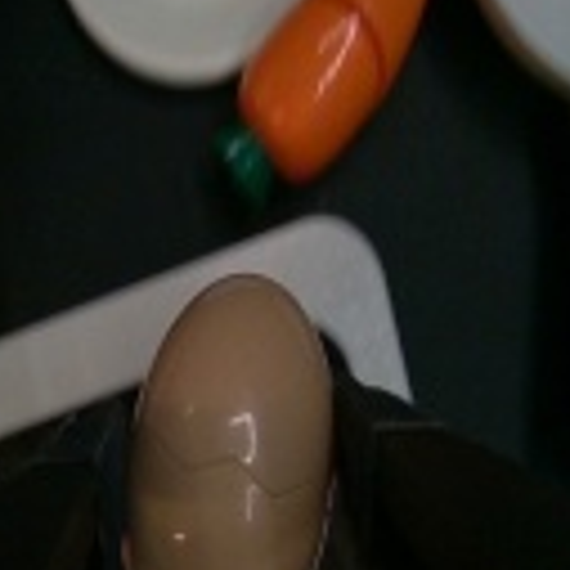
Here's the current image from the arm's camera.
Operator: Find the distance between the spot at (320, 190) and the camera. (in inches)
Robot: 9.7 inches
Operator: Determine whether the spot at (217, 540) is positioned farther from the camera than the point at (47, 392). Yes or no?
Robot: No
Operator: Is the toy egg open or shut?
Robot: The toy egg is shut, with its two halves meeting along a zigzag line.
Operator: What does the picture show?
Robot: A close view of a toy egg at a gripper, with a toy carrot and some pale items on a dark surface.
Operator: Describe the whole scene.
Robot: A toy egg with a zigzag crack line is at the bottom of the view, between dark gripper fingers. Behind it is a flat, pale object with a rounded corner, and farther up lies a shiny orange toy carrot with a green top. Parts of two pale, round-edged items show at the top, all against a dark surface.
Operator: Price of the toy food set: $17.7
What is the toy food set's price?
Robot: $17.7
Operator: Does the spot at (29, 127) appear closer to the camera than the spot at (531, 504) in this picture? Yes or no?
Robot: No
